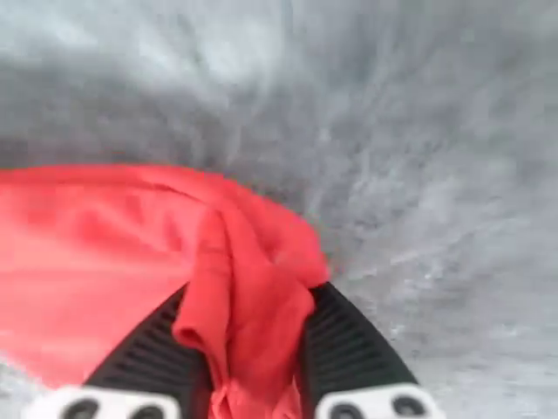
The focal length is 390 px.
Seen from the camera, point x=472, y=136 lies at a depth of 12.3 centimeters.
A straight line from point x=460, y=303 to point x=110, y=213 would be 14.3 centimeters long.
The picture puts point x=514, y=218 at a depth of 14.2 centimeters.
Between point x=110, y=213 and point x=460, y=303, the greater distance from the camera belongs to point x=460, y=303.
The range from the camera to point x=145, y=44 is 11.2 centimeters.
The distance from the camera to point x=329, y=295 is 11.3 centimeters.
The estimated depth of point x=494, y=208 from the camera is 14.0 centimeters.
